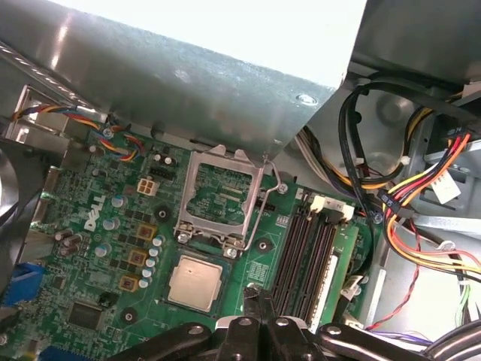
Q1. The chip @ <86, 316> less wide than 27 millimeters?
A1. yep

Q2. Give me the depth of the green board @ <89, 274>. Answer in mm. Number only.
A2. 209

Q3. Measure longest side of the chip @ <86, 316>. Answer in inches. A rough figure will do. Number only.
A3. 1

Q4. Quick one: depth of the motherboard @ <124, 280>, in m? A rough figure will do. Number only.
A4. 0.20

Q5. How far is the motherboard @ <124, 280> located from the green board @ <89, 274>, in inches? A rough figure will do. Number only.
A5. 1

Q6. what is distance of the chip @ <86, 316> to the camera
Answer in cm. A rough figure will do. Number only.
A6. 21

